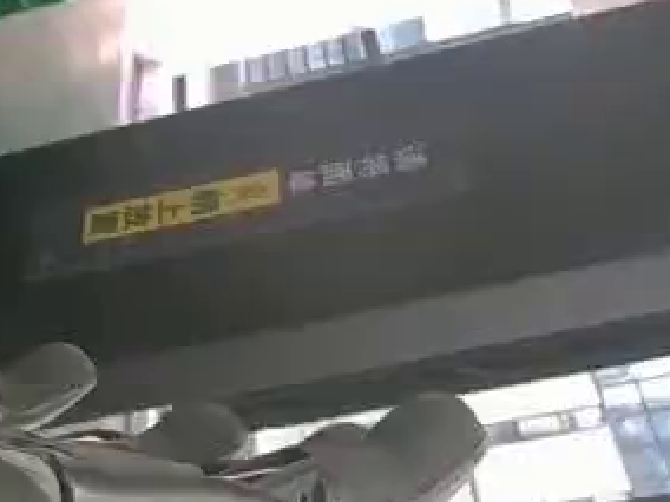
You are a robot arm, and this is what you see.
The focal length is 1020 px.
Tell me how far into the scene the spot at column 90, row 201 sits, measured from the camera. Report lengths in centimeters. 46.0
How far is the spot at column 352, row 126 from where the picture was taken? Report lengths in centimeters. 45.3
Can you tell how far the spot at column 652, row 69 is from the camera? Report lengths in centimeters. 43.6
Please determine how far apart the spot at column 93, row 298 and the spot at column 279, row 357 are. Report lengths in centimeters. 8.4
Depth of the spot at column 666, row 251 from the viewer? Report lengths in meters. 0.386
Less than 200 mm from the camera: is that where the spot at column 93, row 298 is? no
